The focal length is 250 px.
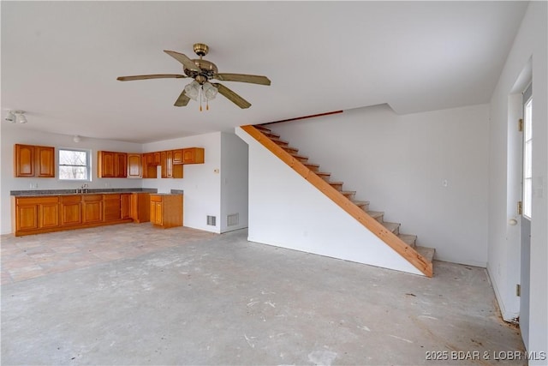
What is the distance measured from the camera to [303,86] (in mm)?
3213

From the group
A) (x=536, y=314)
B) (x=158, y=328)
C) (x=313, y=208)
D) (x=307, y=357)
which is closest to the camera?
(x=536, y=314)

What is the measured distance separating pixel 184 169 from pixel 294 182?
374cm

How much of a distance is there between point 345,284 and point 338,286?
0.14 metres

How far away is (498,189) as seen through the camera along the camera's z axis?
9.52 ft

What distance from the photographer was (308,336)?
7.07 feet

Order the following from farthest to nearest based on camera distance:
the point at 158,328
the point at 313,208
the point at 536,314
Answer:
the point at 313,208 → the point at 158,328 → the point at 536,314

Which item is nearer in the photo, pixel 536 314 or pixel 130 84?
pixel 536 314

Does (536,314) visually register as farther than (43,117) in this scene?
No

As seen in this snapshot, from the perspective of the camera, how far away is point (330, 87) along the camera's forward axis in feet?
10.7

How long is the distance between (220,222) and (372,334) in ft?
15.1

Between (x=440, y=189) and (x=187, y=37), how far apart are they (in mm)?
4318

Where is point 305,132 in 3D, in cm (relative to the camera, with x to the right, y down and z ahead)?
(71, -114, 568)

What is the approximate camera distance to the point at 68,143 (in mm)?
6902

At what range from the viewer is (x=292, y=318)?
2.43 meters

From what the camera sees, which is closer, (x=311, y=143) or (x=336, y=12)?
(x=336, y=12)

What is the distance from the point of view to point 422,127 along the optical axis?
436 centimetres

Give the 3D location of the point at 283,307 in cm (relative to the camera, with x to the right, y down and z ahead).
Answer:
(10, 131, 264)

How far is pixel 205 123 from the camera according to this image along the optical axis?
5.27 m

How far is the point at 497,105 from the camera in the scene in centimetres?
312

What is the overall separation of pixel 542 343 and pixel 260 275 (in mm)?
2746

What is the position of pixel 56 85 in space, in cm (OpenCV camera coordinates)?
(-278, -124, 321)

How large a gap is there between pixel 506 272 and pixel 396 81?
7.64ft
